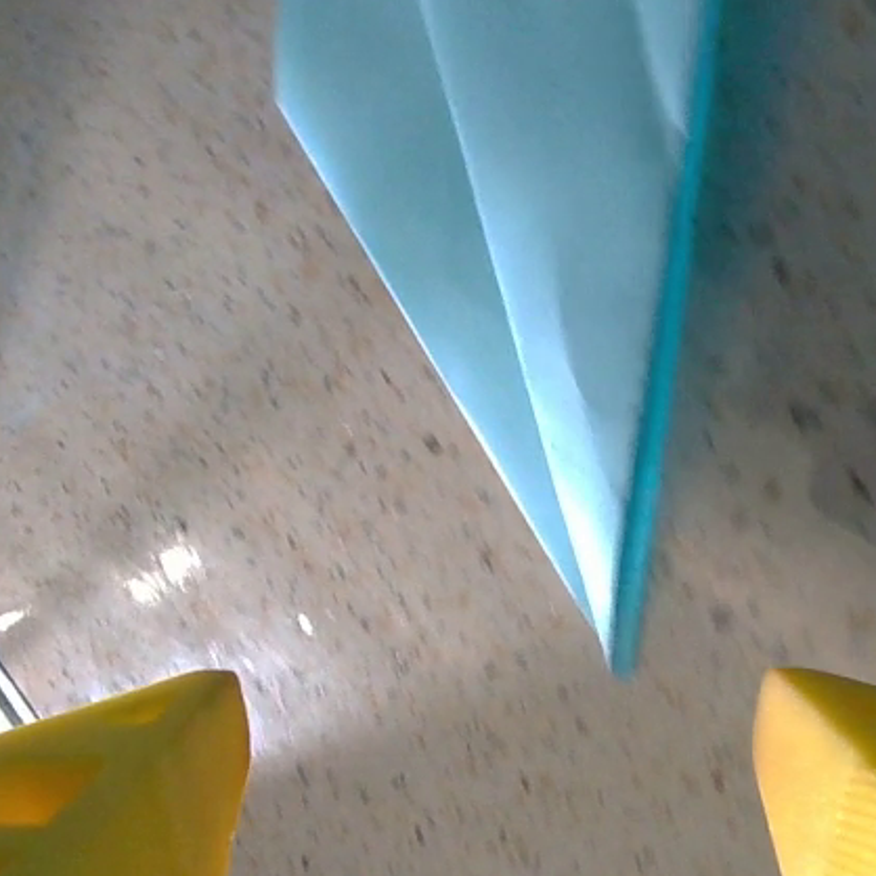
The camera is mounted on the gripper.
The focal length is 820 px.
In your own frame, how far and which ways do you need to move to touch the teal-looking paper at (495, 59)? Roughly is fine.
0 cm to the left, 6 cm up and 7 cm forward.
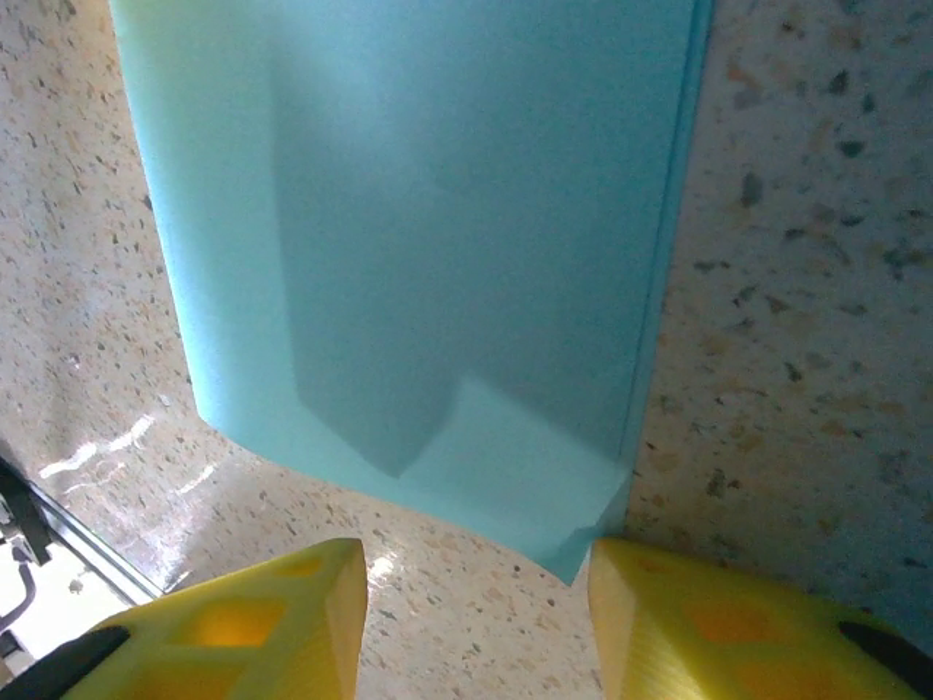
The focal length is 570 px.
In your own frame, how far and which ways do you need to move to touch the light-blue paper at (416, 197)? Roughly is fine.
1 cm to the left, 6 cm up and 1 cm forward.
